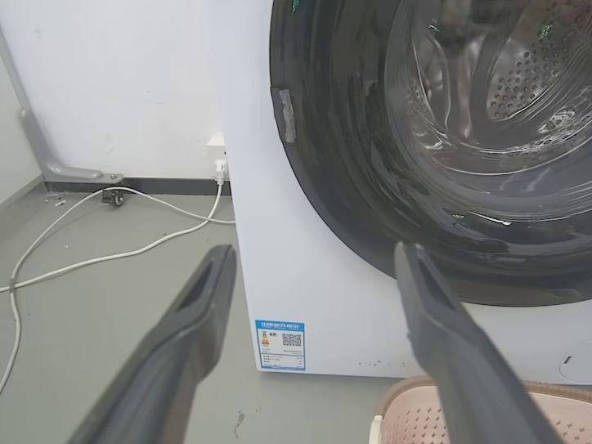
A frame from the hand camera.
[request] For the spot at pixel (383, 369) and the spot at pixel (278, 247), how much farther from the camera is the first? Give it in millimeters. No need to be exact.
[reply] ~116mm
[request] Guess how far the spot at pixel (207, 213) is from the lens. Give it in millimeters. No need to be exact.
[reply] ~1128mm
[request] I want to know how far the spot at pixel (244, 22) is from the spot at pixel (253, 217). Give it in millimeters. No need to be exact.
[reply] ~201mm
[request] In this image, which is closer: the spot at pixel (284, 335) or the spot at pixel (360, 150)?
[reply] the spot at pixel (360, 150)
[request] depth check: the spot at pixel (253, 217) beyond the spot at pixel (244, 22)? Write 1 for yes and 0 for no.
[reply] 1
[request] Taking depth into account, what's the distance between the spot at pixel (278, 247) and the spot at pixel (360, 150)? Give it in millimeters. No need to be exact.
[reply] ~163mm
